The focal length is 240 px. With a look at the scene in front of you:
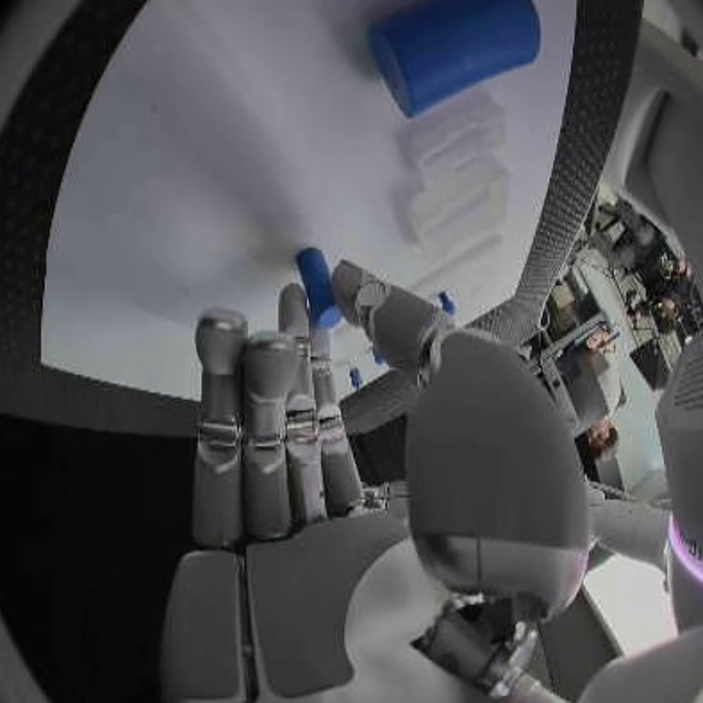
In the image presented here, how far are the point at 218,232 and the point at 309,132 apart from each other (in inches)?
2.43

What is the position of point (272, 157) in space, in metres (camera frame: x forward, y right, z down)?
(0.095, -0.037, -0.072)

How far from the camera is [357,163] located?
4.38 inches

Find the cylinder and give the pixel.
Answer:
(455,45)

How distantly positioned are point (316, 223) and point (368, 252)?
0.150ft

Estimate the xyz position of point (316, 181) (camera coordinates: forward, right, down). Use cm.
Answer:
(11.2, -1.9, -7.0)

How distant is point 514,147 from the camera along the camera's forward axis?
11.6 cm

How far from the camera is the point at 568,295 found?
3.481 ft

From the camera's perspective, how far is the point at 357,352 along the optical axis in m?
0.281

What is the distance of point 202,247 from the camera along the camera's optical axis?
0.113m

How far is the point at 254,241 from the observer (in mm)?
126

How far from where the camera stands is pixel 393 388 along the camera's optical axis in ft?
1.564

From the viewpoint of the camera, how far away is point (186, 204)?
92mm

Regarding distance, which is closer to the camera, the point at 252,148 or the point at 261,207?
the point at 252,148

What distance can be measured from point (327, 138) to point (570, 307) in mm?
1651

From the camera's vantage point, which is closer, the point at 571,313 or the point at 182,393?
the point at 182,393

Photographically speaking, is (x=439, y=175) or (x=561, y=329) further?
(x=561, y=329)

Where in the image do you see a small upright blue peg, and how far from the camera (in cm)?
(316,284), 12.5 cm

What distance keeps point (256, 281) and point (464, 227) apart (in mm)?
156
